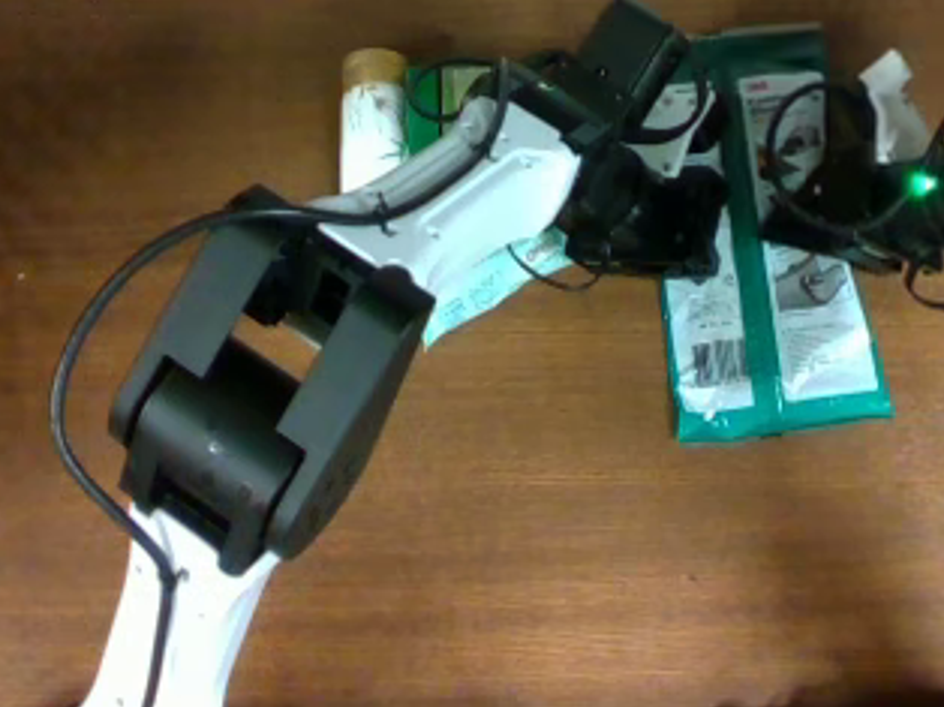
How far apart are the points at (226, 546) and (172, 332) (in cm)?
8.8
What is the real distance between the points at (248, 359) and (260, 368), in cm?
0.6
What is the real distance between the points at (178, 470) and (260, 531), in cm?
4.1
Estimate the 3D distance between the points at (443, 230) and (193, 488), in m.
0.143
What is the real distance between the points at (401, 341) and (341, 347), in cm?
2.4
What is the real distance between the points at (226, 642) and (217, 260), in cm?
19.8
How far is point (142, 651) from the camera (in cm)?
60.4
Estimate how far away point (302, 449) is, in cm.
52.5
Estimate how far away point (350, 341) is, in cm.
51.8
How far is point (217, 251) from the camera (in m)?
0.532
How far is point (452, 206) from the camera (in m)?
0.592
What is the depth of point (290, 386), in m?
0.545
